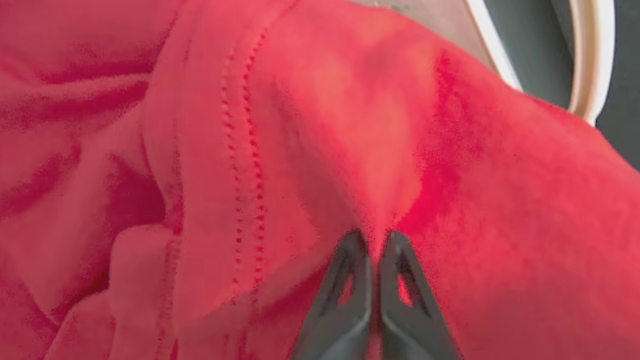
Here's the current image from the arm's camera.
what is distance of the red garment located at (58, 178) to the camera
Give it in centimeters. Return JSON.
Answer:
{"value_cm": 13.6}
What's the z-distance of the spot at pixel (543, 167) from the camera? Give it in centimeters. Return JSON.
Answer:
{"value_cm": 11.0}
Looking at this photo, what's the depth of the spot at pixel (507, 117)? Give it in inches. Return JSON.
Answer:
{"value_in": 4.6}
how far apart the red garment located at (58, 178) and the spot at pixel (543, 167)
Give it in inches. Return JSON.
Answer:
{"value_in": 5.0}
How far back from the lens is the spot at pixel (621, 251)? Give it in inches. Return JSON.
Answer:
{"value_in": 4.0}
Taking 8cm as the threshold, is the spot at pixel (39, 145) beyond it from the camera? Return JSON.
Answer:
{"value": true}
